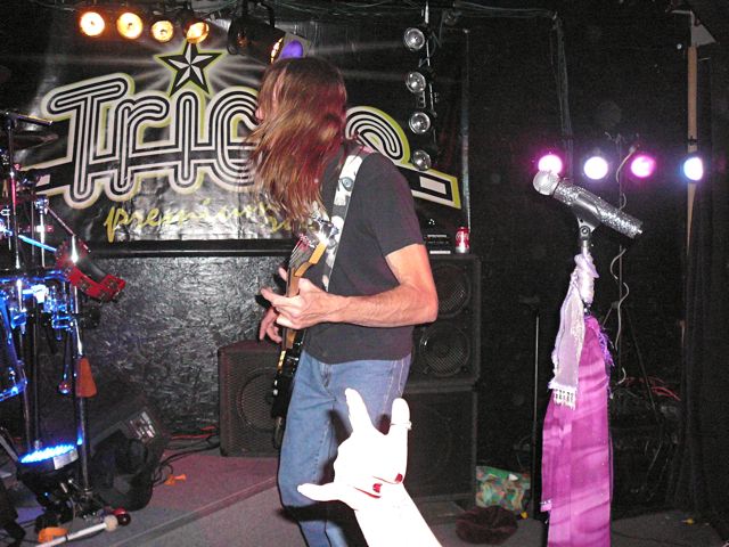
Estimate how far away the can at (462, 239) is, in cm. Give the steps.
Endpoints: (462, 226), (462, 253)
True span ~ 12.8 cm
Span in pixels = 253 - 226 = 27 px
Focal length ~ 740 px
Distance = focal length * true span / span in pixels = 740 * 12.8 / 27 = 350.8 cm
